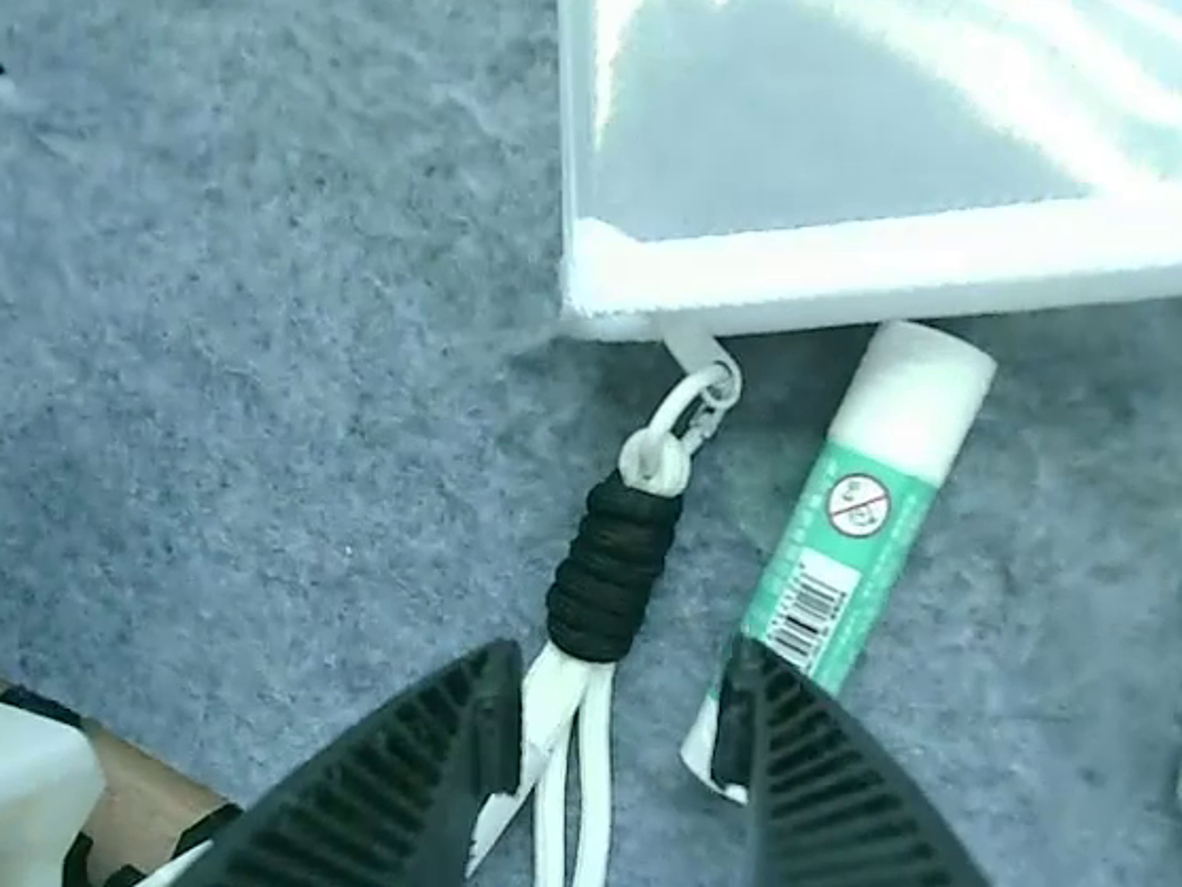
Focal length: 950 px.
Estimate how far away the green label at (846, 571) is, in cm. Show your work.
Real size ~ 1.9 cm
Opposite edges: (781, 540), (888, 591)
Size in pixels = sqrt((888 - 781)**2 + (591 - 540)**2) = 119 px
Depth = focal length * real size / size in pixels = 950 * 1.9 / 119 = 15.2 cm
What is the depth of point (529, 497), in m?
0.183
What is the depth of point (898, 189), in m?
0.140
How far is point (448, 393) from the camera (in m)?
0.187
